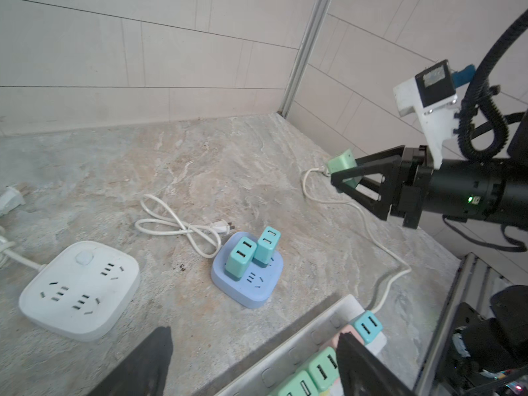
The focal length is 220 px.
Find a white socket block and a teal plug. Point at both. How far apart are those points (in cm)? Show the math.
White socket block: at (77, 297), depth: about 25.1 cm
Teal plug: at (268, 241), depth: about 32.6 cm
Offset in the image plane: about 22.7 cm
Depth offset = 32.6 - 25.1 = 7.5 cm
Total distance = sqrt(offset in the image plane^2 + depth offset^2) = sqrt(22.7^2 + 7.5^2) = 23.9 cm
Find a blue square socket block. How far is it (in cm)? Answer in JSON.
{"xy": [367, 325], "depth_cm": 28.1}
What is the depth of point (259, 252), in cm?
32.4
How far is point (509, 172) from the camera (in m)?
0.206
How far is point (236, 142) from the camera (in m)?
0.627
